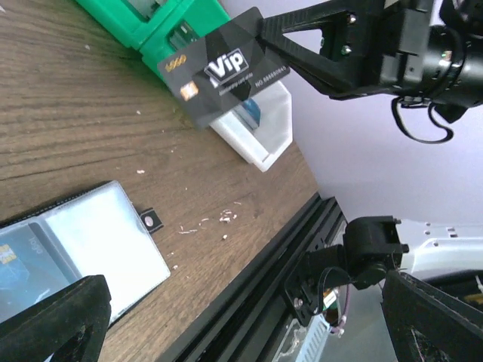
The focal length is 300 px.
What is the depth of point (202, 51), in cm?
20.8
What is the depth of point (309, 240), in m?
0.54
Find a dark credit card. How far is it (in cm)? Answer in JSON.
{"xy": [223, 68], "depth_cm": 21.2}
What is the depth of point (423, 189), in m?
0.66
